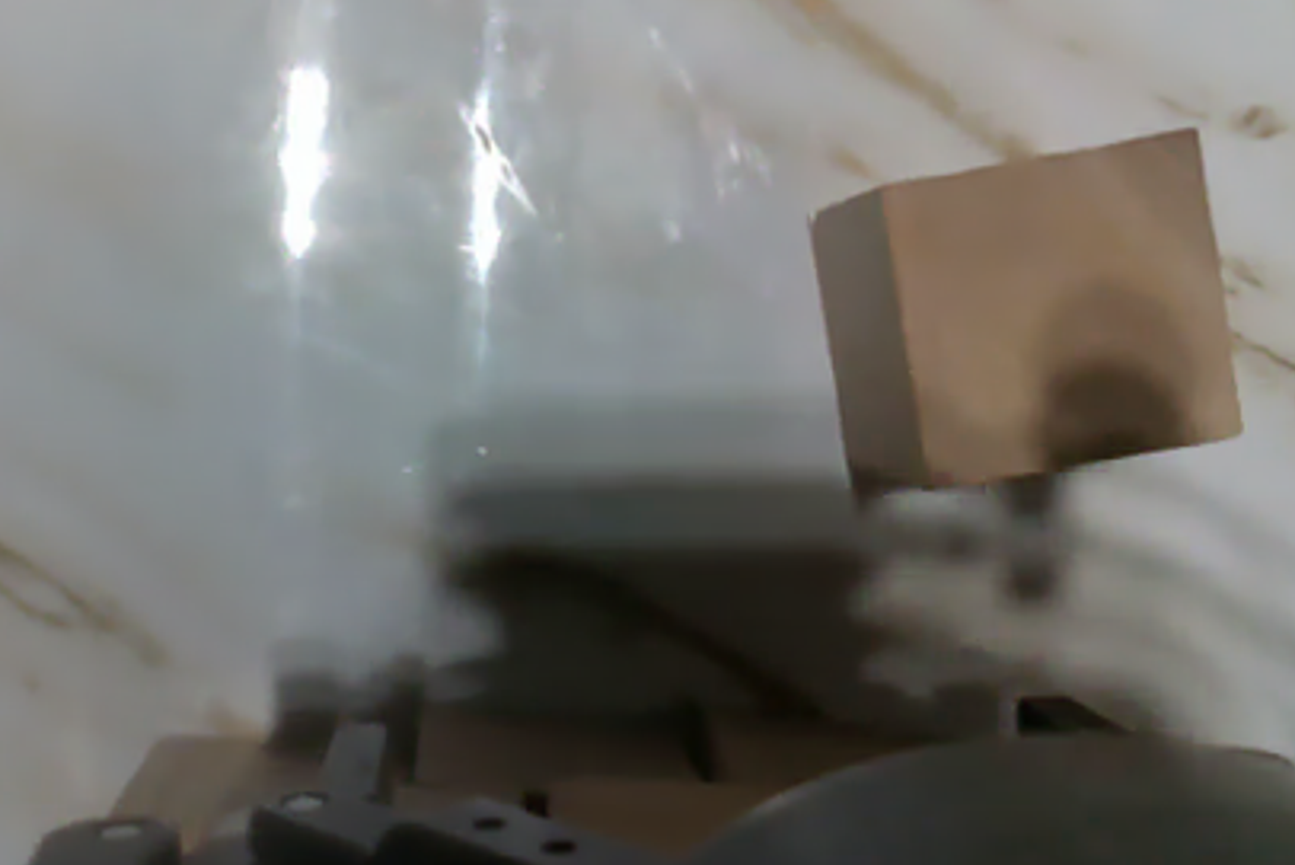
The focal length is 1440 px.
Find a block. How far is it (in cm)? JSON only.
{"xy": [1022, 288], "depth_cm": 26.6}
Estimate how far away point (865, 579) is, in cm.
33.0
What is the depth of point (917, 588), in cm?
33.0
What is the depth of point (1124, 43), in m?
0.324
